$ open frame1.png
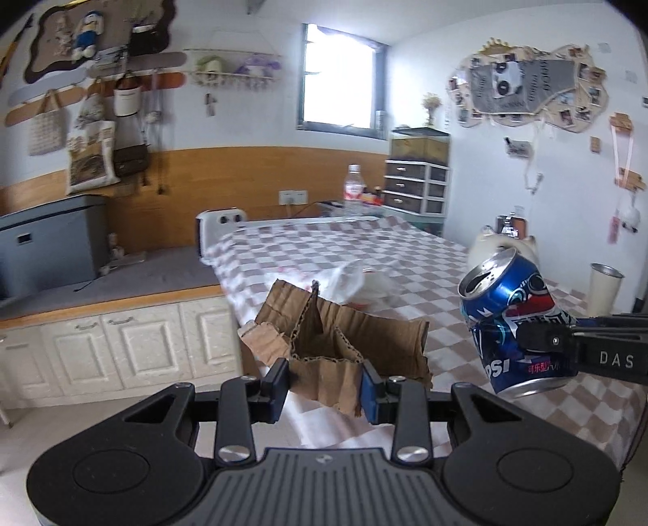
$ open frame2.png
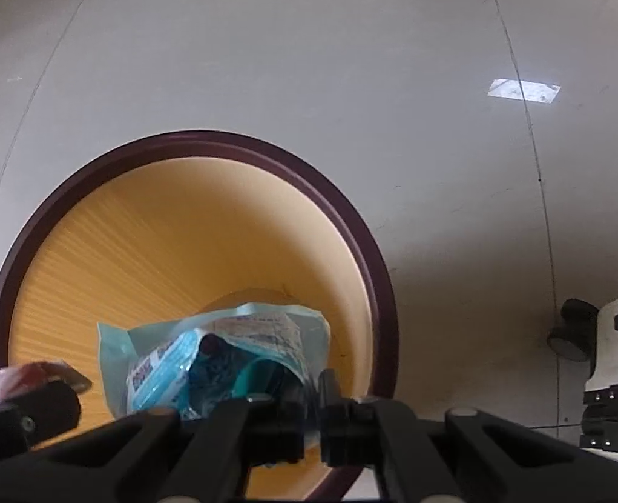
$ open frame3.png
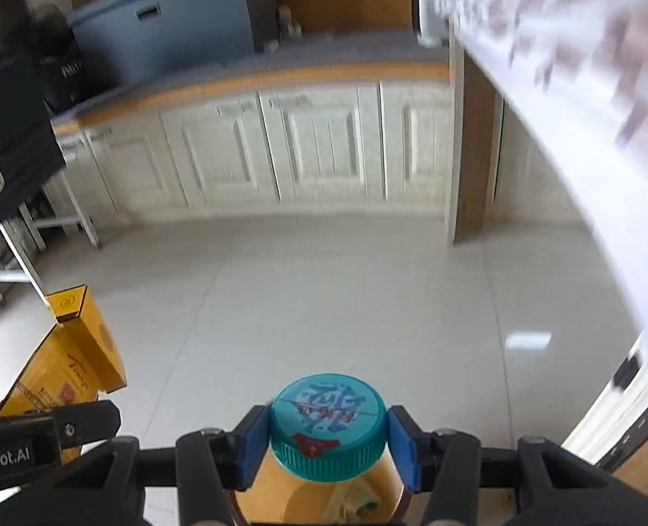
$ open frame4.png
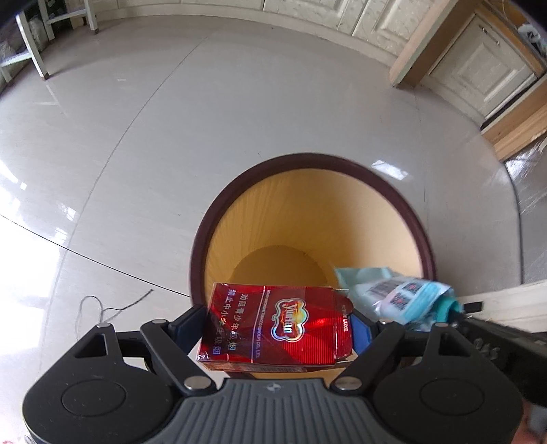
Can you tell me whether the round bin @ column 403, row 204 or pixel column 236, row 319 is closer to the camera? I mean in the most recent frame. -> Pixel column 236, row 319 is closer.
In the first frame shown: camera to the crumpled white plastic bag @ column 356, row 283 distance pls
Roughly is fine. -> Looks like 381 millimetres.
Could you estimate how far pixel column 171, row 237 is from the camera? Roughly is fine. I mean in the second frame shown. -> I'd say 353 millimetres.
